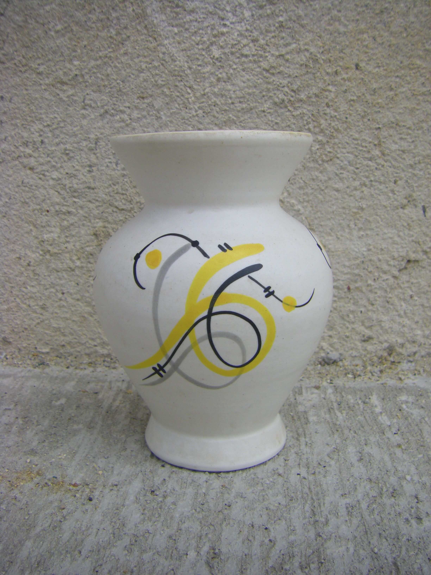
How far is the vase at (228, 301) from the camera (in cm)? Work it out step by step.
Endpoints: (212, 130), (212, 471)
Real size ≈ 21.0 cm
Apparent size = 471 - 130 = 341 px
Focal length ≈ 630 px
Depth = focal length · real size / apparent size = 630 · 21.0 / 341 = 38.8 cm
